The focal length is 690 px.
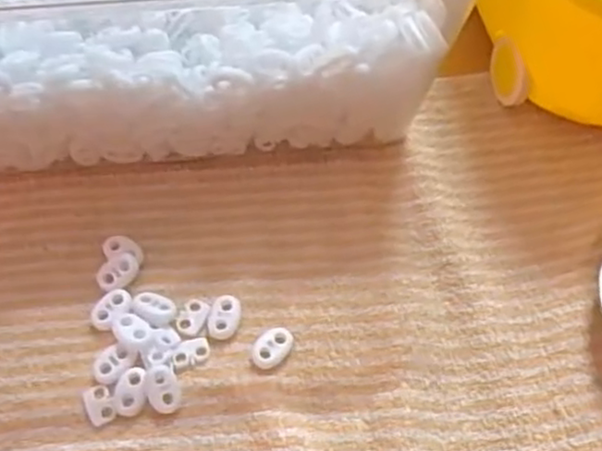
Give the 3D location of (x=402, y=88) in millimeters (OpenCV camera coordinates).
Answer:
(49, -67, 335)

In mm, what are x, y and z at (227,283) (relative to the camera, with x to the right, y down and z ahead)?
(-38, 30, 354)

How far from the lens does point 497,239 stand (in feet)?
1.20

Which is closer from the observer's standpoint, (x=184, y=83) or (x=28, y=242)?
(x=184, y=83)

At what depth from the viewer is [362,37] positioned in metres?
0.32

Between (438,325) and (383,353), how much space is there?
1.30 inches

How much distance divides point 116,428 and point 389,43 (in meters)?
0.22

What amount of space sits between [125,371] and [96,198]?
4.16 inches

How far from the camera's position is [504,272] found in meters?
0.36

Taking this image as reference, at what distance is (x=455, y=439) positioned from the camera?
1.040ft

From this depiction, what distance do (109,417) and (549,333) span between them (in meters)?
0.22

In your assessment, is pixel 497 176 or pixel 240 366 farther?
pixel 497 176

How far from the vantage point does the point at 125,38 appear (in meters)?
0.34

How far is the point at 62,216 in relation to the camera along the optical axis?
37.4cm

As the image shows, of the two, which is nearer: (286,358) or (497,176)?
(286,358)

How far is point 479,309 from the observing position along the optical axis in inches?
13.53

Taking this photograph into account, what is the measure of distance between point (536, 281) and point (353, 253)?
0.10 metres

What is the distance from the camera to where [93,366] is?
327 millimetres

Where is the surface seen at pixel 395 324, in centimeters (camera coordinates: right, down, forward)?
(4.7, 4.9, 34.0)

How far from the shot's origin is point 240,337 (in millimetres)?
339

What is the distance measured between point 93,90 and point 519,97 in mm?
235
